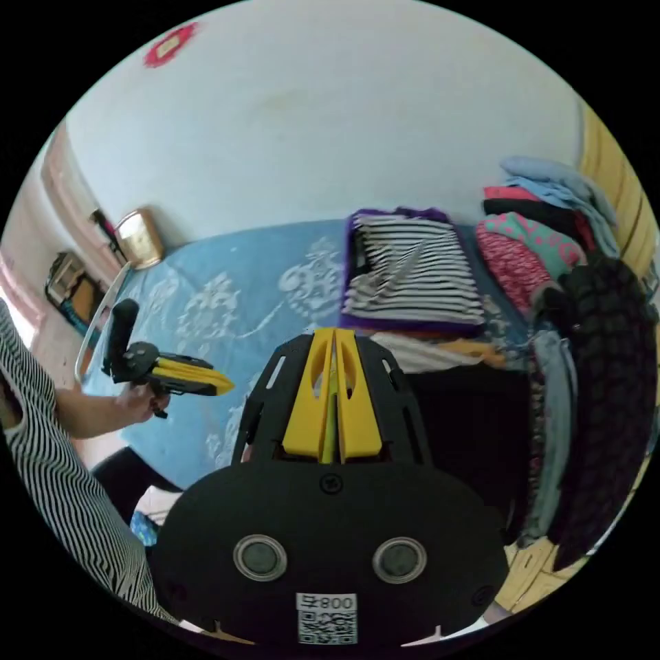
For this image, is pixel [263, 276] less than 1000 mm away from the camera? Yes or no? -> Yes.
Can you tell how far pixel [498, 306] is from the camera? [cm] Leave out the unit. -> 46.8
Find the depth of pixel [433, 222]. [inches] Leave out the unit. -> 19.8
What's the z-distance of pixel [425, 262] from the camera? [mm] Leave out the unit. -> 457
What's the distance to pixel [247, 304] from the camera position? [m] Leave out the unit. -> 0.608
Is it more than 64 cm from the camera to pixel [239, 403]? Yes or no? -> No.
